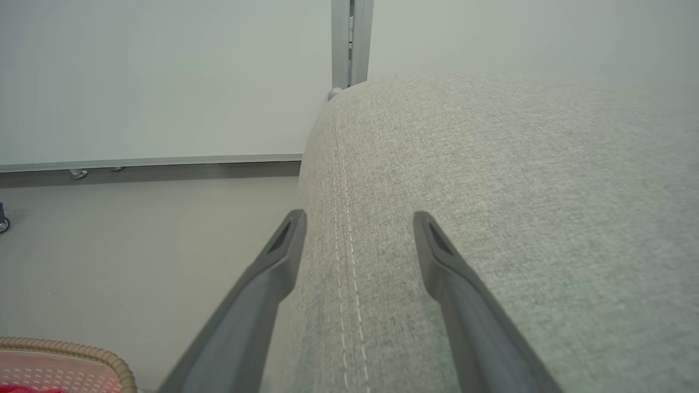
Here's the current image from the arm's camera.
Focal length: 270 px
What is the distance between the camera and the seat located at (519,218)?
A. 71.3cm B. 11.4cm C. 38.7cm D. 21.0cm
B
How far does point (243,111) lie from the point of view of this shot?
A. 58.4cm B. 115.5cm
A
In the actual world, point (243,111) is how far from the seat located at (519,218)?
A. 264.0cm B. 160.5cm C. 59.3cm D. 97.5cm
C
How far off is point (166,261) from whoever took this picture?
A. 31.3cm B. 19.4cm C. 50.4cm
C
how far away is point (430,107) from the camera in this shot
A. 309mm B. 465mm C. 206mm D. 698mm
C
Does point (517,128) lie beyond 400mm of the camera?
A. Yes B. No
B
